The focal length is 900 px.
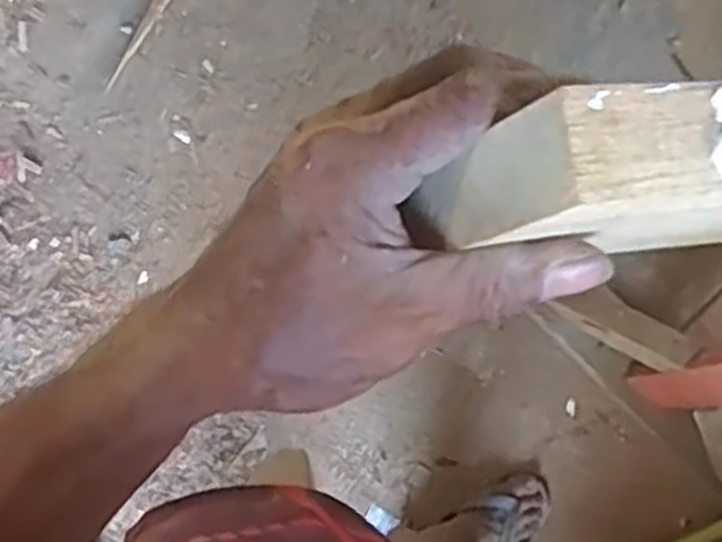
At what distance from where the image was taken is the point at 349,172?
9.86 inches

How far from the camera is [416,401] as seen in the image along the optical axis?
137.5cm

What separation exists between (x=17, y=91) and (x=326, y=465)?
2.476 feet

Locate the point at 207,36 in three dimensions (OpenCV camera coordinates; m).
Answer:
(-0.253, -0.385, 1.446)

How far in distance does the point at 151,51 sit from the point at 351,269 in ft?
4.137

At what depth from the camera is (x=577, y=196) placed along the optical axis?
21.6 cm

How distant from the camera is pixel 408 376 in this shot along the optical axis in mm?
1367

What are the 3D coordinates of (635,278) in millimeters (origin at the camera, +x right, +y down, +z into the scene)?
(417, 10, 1420)

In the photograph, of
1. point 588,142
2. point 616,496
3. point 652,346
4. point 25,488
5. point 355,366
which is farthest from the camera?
point 616,496

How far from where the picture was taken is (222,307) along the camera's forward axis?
10.46 inches

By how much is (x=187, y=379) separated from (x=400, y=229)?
80mm

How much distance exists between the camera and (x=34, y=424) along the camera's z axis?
29.3 cm

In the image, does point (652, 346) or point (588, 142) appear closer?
point (588, 142)

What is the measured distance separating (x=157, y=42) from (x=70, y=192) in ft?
0.931

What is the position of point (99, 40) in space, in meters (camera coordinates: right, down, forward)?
(-0.422, -0.372, 1.408)

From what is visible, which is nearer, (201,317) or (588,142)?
(588,142)

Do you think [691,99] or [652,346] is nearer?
[691,99]

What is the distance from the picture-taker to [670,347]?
4.024 ft

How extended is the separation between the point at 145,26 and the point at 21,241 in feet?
1.313

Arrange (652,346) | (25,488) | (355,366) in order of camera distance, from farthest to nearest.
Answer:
(652,346)
(25,488)
(355,366)

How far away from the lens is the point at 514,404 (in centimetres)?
138.4

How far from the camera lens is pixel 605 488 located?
4.465ft

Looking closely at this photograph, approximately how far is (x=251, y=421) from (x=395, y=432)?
21.6 cm
